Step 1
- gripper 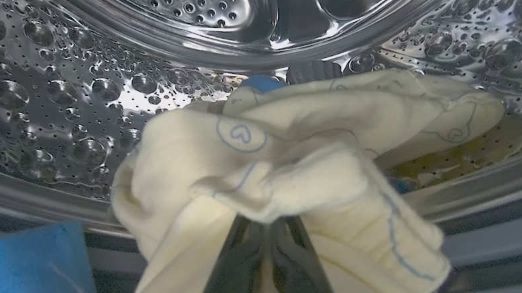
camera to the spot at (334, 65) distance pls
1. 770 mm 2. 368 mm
2
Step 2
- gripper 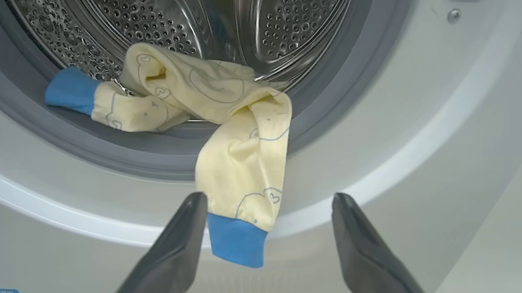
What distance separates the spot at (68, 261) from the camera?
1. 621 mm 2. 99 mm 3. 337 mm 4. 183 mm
3
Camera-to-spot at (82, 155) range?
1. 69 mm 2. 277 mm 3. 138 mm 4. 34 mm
2
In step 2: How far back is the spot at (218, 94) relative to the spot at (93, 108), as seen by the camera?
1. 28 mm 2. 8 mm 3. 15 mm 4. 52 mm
4
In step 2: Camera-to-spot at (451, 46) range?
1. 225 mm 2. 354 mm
1
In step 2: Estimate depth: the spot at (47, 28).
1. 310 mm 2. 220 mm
1
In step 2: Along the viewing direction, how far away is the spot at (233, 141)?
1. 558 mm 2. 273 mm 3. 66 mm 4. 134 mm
2
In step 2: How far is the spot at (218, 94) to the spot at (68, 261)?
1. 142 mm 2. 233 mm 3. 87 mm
2
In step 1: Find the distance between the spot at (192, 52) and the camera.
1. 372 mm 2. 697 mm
1
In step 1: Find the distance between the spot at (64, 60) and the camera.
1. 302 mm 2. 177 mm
1
